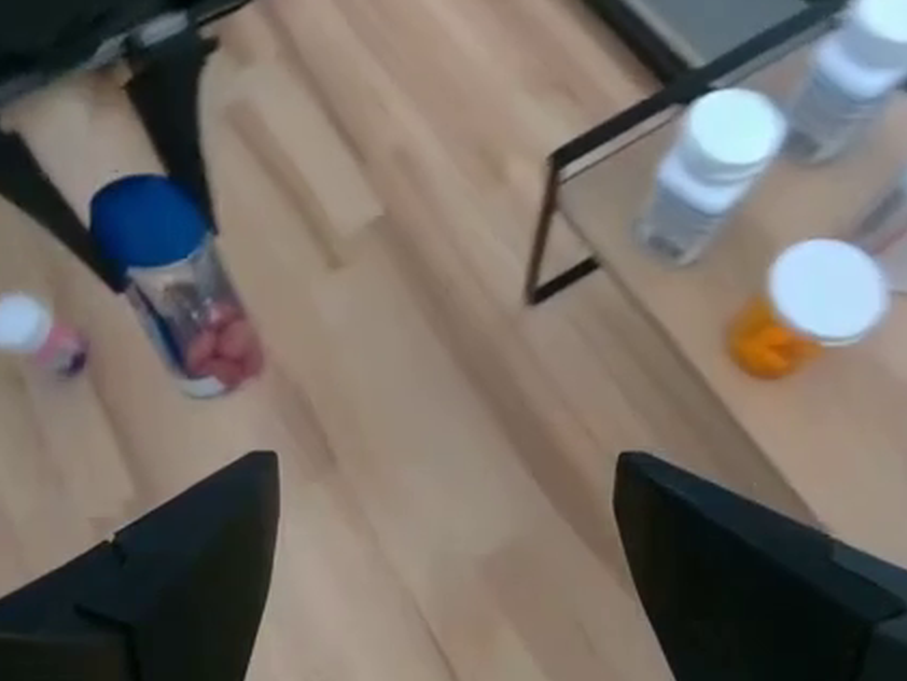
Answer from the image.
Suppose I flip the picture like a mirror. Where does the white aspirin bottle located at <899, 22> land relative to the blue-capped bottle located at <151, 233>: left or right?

left

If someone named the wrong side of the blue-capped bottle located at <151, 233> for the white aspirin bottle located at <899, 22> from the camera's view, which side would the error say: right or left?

left

